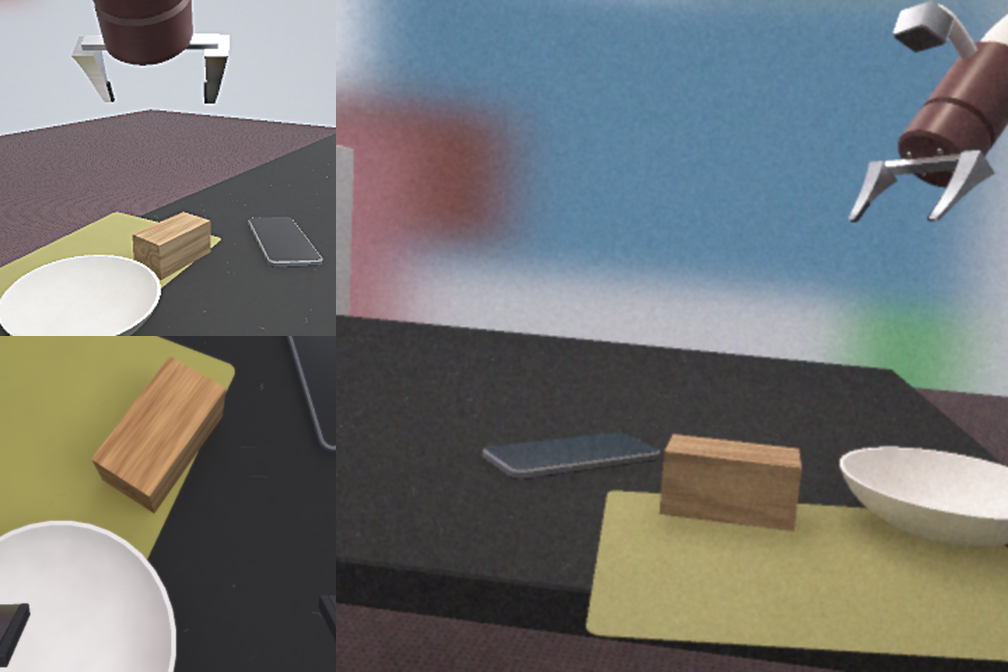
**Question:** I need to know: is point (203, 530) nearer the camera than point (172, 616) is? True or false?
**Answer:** False.

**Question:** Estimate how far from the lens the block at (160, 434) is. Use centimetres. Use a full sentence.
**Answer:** Along the camera's viewing axis, the block at (160, 434) is 35.9 cm out.

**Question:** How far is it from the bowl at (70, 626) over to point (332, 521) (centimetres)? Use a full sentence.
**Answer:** The distance from the bowl at (70, 626) to point (332, 521) is 21.4 cm.

